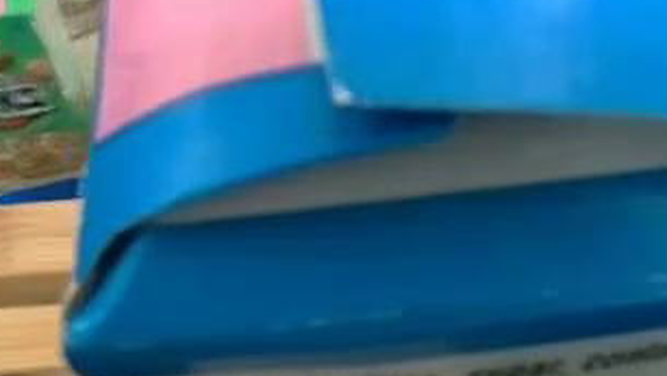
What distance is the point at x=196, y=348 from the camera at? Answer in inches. 1.6 in
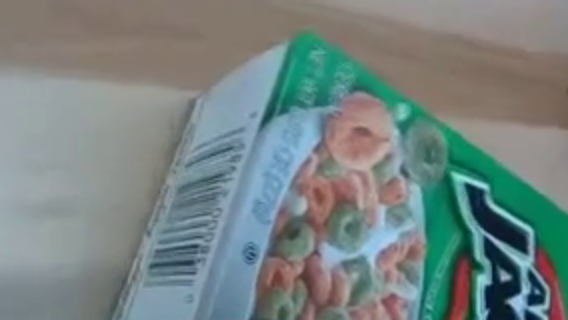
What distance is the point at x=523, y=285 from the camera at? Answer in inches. 5.9 in
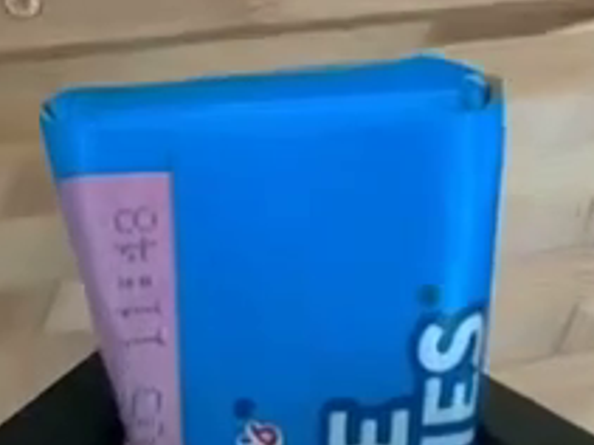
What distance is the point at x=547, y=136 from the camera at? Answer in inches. 9.2 in
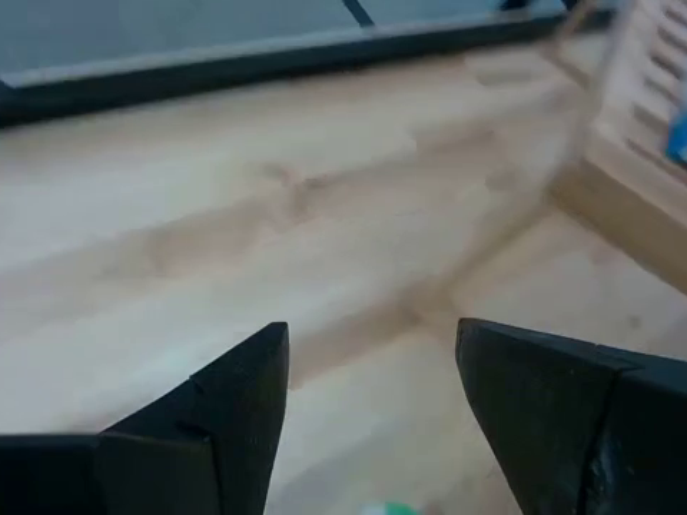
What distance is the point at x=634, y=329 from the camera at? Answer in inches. 15.6 in
